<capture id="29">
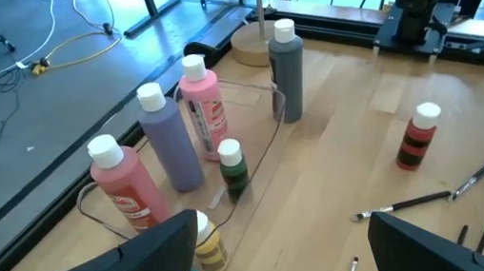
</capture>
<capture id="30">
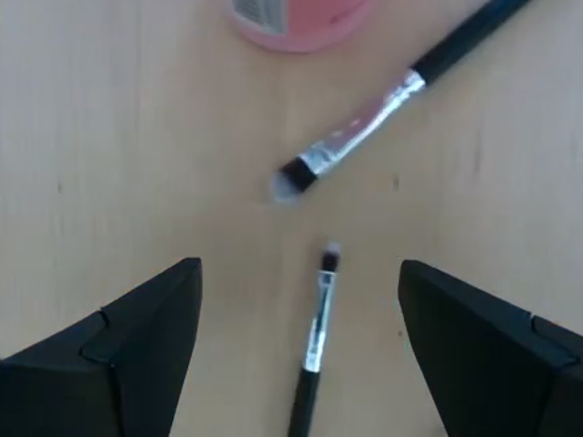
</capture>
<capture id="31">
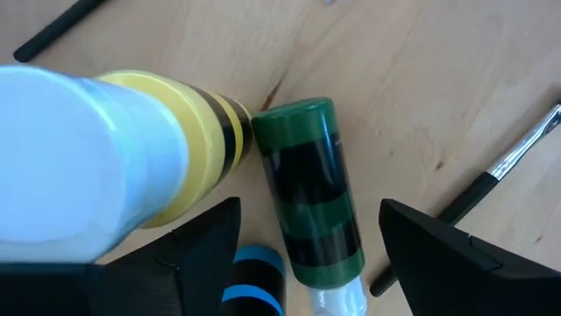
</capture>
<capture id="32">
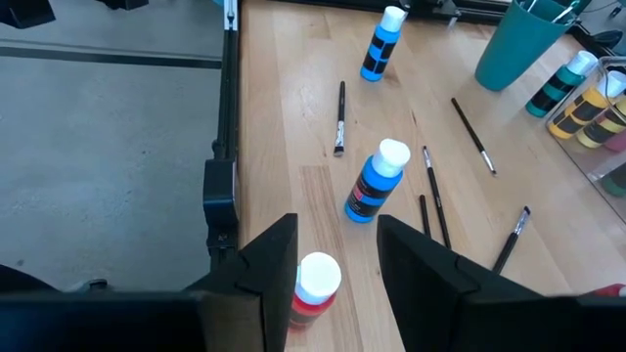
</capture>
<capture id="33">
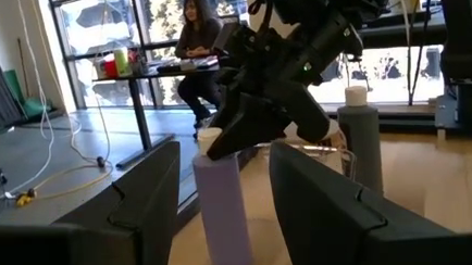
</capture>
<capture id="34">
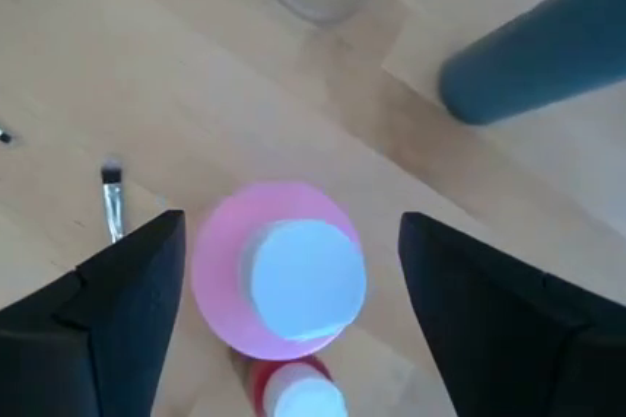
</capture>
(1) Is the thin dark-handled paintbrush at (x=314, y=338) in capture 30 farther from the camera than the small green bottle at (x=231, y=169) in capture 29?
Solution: no
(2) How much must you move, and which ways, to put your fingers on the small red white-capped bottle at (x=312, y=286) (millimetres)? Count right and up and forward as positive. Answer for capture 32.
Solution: -10, -71, 54
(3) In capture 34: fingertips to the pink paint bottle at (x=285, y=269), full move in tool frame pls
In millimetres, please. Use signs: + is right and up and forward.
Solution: -4, -5, -8
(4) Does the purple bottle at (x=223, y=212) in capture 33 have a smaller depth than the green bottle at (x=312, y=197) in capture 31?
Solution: no
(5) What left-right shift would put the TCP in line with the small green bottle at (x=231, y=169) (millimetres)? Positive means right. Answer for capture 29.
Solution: -38
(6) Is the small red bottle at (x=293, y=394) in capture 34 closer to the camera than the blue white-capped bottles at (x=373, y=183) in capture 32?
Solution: yes
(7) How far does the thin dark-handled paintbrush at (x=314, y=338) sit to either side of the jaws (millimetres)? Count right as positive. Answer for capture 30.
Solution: 6
